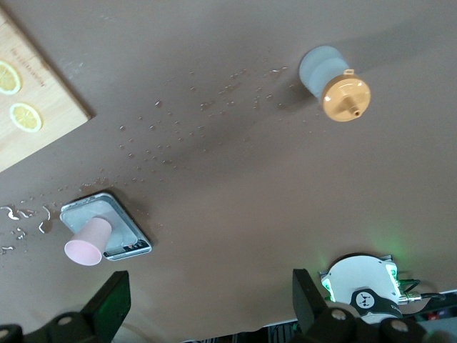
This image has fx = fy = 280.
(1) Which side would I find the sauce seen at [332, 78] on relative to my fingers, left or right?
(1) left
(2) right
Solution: 2
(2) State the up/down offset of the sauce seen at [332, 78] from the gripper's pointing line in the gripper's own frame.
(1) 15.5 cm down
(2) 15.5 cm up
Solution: 2
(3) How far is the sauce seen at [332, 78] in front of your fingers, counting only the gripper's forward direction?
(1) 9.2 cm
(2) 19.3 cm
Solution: 2
